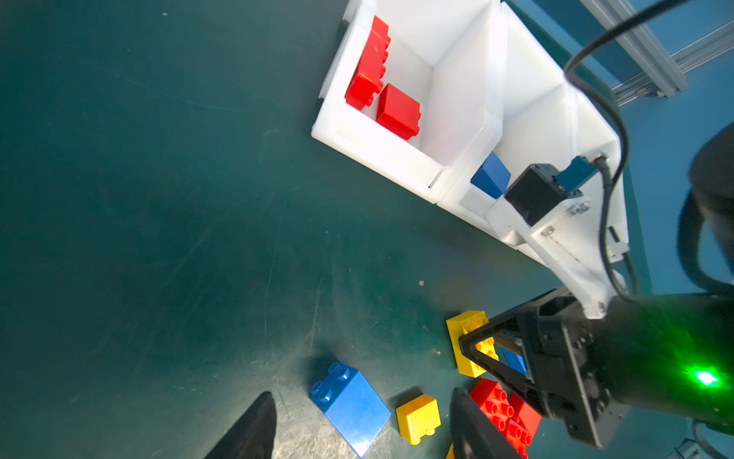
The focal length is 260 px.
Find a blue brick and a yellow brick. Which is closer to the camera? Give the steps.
Blue brick: at (350, 404), depth ≈ 15.9 cm
Yellow brick: at (419, 419), depth ≈ 19.9 cm
Depths: 15.9 < 19.9
Closer: blue brick
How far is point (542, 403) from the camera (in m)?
0.15
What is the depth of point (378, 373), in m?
0.20
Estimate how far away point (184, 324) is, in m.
0.15
